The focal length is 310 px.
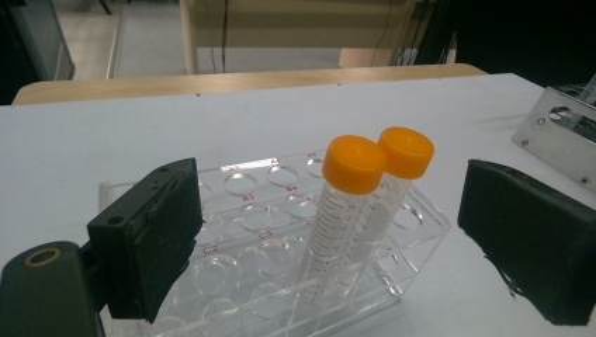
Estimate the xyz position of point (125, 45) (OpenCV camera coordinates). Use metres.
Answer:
(-1.267, -0.906, 2.235)

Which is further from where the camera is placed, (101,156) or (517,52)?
(517,52)

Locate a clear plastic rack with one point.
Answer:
(260, 232)

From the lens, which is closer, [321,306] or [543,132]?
[321,306]

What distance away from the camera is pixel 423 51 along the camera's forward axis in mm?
1473

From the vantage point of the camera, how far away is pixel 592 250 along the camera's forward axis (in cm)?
6.3

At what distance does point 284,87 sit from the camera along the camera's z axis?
1.500 ft

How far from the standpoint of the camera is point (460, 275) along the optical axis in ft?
0.711

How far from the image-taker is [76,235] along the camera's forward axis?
0.662 feet

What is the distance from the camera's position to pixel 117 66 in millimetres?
1943

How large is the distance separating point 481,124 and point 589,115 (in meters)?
0.111

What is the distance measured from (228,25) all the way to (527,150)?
1.371 meters

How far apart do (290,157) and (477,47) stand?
58.19 inches

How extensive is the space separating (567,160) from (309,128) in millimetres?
284

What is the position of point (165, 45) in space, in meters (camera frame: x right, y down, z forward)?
(-1.015, -0.941, 2.328)

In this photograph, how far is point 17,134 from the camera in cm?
27.3

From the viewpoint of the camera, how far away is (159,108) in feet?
1.097

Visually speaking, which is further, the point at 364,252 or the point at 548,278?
the point at 364,252
